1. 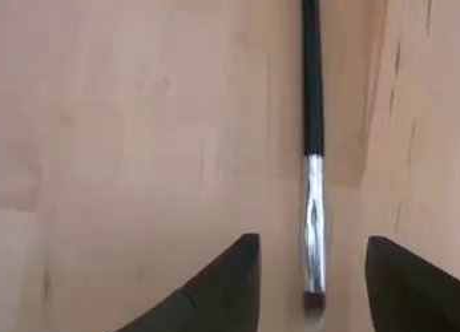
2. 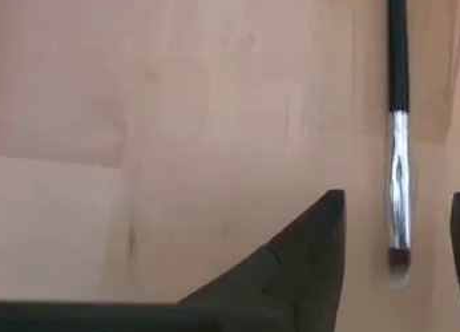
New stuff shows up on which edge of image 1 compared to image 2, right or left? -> right
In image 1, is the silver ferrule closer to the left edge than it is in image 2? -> yes
